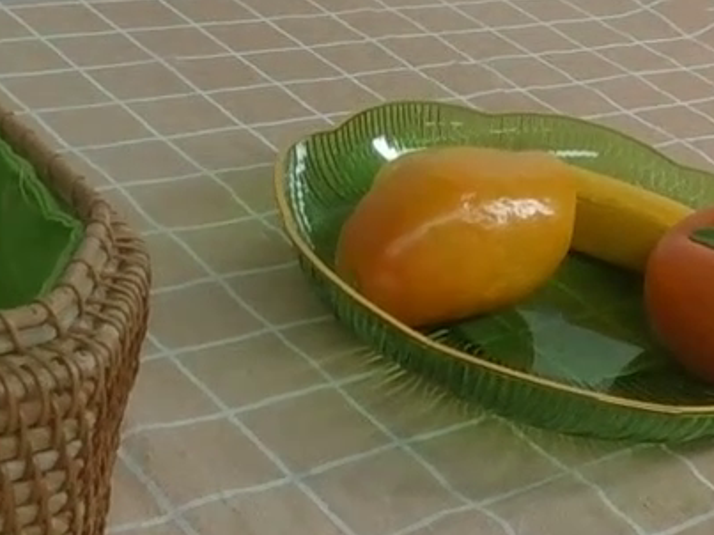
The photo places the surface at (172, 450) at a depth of 507mm.
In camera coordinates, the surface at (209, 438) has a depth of 517mm.
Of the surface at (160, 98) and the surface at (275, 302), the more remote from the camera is the surface at (160, 98).
